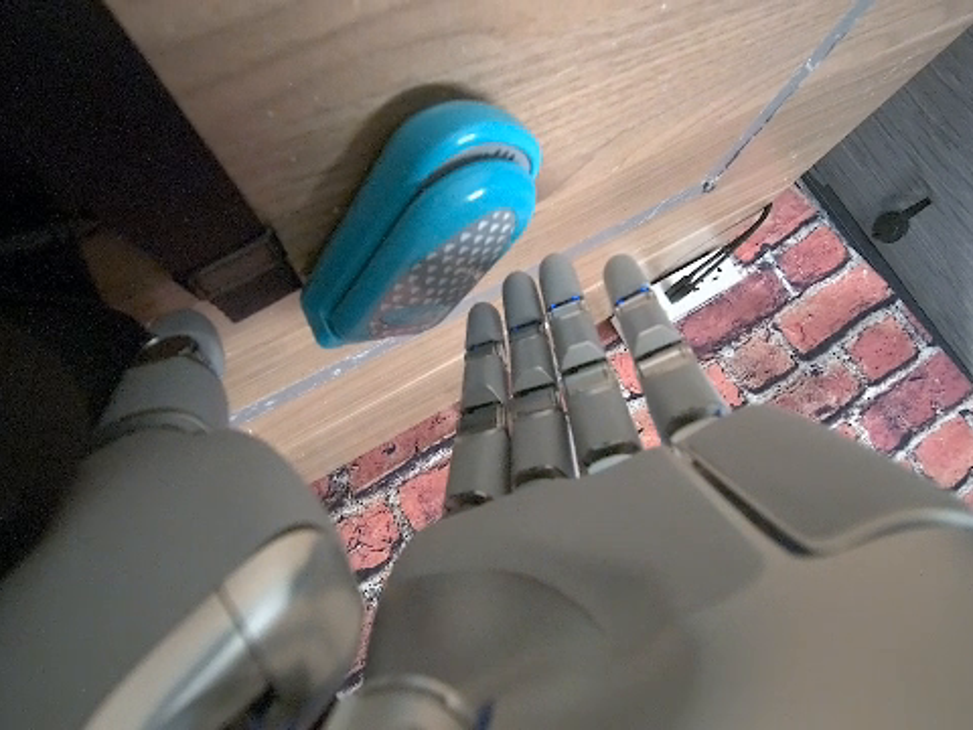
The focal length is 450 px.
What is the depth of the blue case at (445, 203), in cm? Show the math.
Actual size ≈ 7.6 cm
Endpoints: (363, 341), (502, 110)
Size in pixels = √((502 − 363)² + (341 − 110)²) = 270 px
Distance = focal length × actual size / size in pixels = 450 × 7.6 / 270 = 12.7 cm
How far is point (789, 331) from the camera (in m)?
0.595
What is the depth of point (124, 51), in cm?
7.7
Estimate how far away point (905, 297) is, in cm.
146.1
